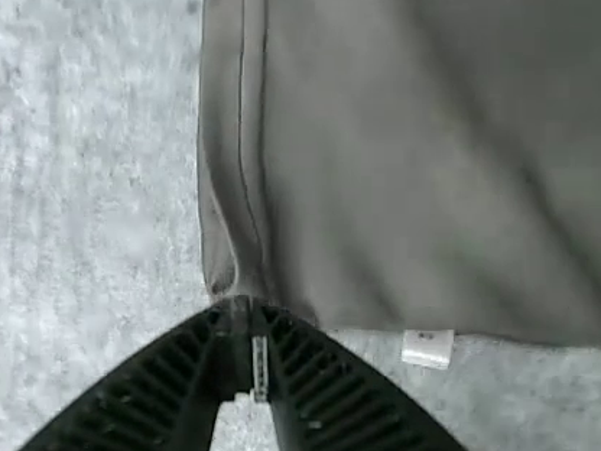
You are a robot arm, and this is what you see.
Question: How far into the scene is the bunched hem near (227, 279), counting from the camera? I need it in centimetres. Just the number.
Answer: 21.0

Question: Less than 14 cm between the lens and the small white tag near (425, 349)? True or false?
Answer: false

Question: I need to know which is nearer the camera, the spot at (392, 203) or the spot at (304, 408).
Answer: spot at (304, 408)

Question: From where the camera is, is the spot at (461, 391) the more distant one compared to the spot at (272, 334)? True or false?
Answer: true

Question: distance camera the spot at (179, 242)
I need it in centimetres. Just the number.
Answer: 21.0

